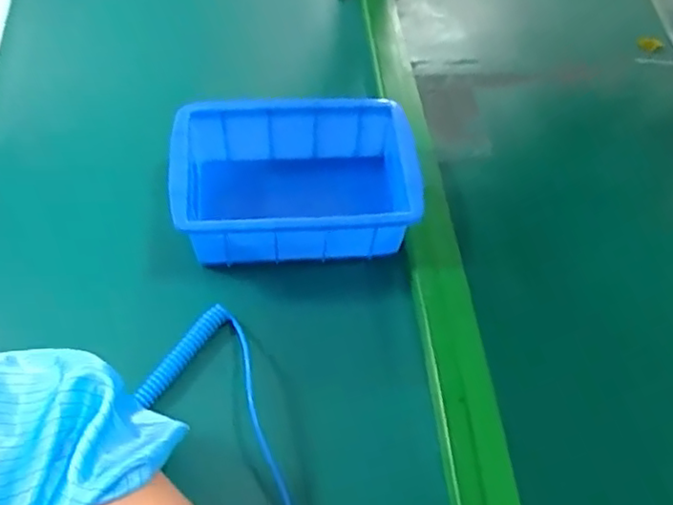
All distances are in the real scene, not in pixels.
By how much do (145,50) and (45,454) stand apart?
1.699 feet

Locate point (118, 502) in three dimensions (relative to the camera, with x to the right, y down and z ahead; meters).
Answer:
(-0.087, 0.100, 0.258)

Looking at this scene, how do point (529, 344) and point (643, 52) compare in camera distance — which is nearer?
point (529, 344)

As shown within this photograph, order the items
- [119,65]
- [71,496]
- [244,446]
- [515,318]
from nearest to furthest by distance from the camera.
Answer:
[71,496], [244,446], [515,318], [119,65]

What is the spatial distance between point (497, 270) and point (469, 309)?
91 millimetres

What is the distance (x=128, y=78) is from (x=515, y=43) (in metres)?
0.425

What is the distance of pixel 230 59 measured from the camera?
2.243 ft

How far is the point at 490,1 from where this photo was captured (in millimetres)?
520

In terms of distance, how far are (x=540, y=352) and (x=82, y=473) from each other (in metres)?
0.358

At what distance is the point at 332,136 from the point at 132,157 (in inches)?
20.00

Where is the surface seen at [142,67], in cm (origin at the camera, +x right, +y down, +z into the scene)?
(-21.0, -20.1, 70.1)

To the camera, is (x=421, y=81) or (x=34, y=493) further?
(x=421, y=81)

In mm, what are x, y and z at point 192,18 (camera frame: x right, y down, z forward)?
(-137, -222, 613)

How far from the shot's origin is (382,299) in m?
0.414

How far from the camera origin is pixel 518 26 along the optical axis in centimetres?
52.8

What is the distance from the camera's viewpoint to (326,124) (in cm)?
42.0

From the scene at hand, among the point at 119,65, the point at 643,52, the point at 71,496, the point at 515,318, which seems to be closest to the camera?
the point at 71,496

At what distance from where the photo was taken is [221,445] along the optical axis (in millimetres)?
363

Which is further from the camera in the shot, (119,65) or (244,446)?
(119,65)

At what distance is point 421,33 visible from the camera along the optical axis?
50.1 cm

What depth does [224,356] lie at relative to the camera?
372mm

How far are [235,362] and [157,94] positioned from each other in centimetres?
47.9

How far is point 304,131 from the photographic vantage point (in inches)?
16.64
